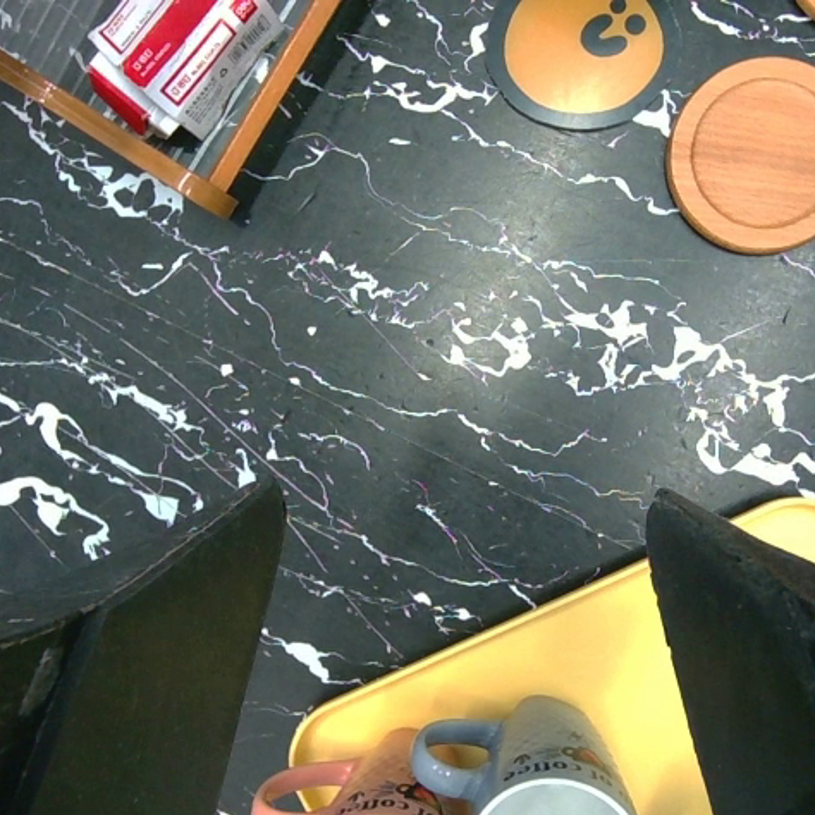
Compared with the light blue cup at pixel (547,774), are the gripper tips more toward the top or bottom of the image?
Top

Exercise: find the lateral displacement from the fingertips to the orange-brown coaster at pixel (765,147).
139 mm right

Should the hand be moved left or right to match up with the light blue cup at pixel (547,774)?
Right

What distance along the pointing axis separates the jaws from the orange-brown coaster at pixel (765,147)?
~217 mm

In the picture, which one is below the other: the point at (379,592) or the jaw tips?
The point at (379,592)

